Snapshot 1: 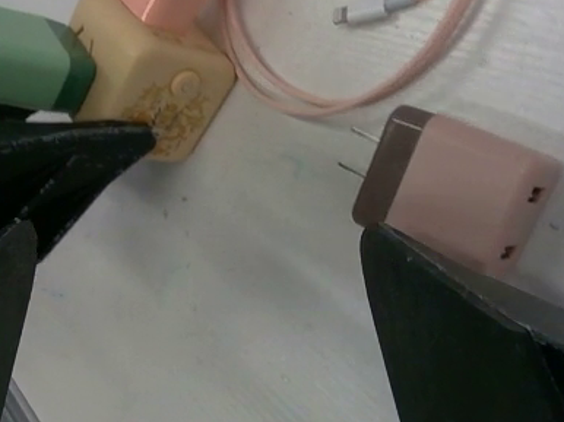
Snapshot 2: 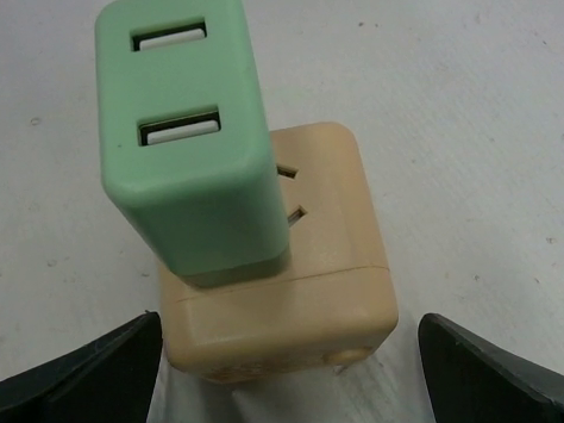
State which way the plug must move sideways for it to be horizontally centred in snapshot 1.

left

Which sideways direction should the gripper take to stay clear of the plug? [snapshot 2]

right

